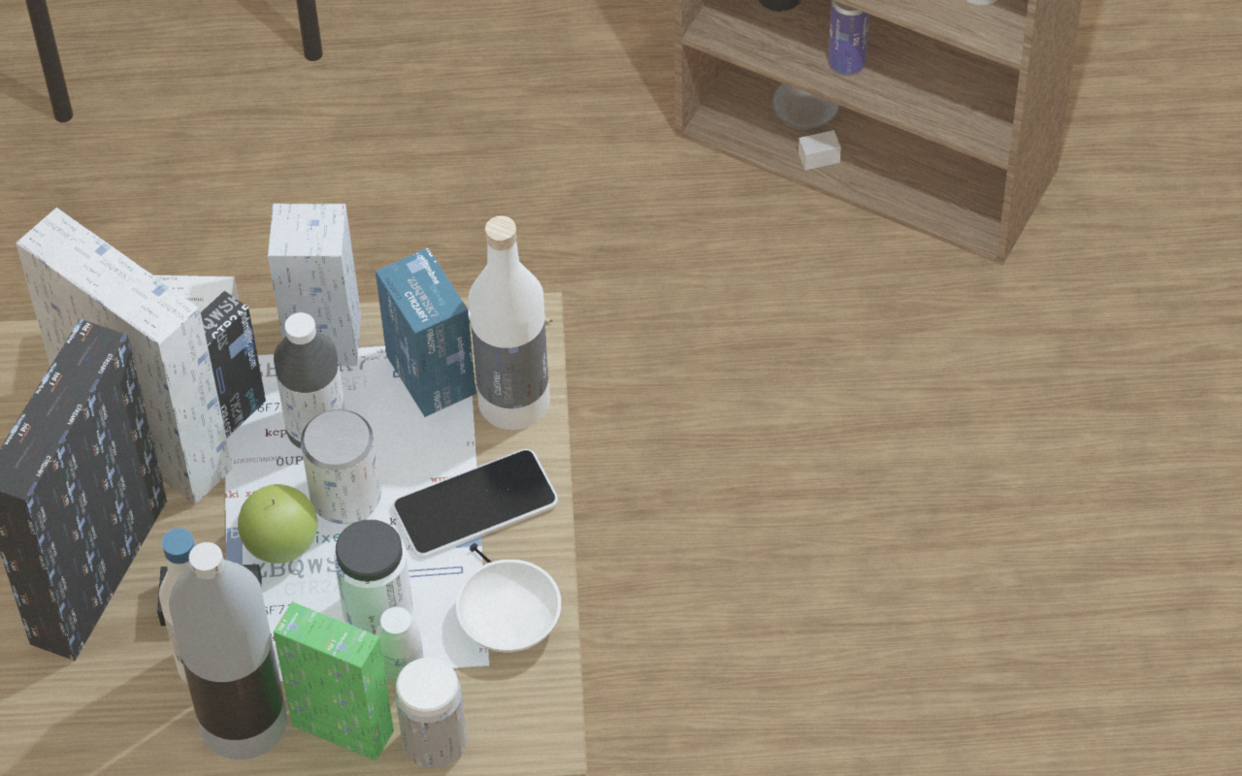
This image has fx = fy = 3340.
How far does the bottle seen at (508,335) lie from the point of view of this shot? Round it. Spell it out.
three hundred thirty-eight centimetres
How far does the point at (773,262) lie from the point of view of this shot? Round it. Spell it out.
four hundred seventy-five centimetres
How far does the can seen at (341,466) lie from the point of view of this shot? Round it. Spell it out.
three hundred thirty-six centimetres
